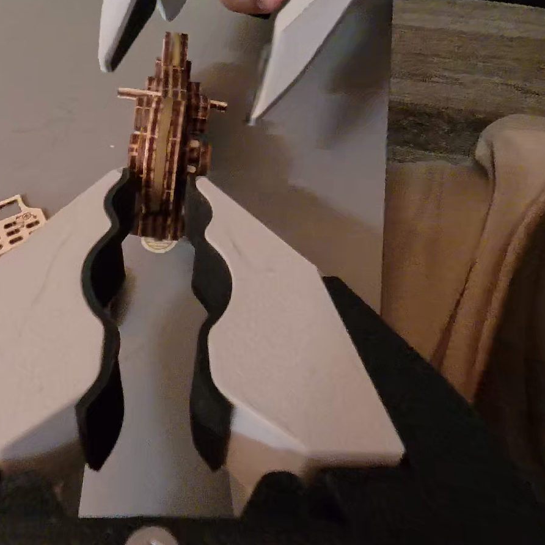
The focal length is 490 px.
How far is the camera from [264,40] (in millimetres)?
279

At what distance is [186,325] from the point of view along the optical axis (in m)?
0.19

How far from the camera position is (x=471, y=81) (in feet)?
4.58

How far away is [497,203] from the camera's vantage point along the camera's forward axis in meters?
0.32

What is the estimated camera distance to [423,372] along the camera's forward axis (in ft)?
0.28

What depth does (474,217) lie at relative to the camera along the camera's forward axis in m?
0.33

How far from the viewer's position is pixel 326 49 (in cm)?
27.8
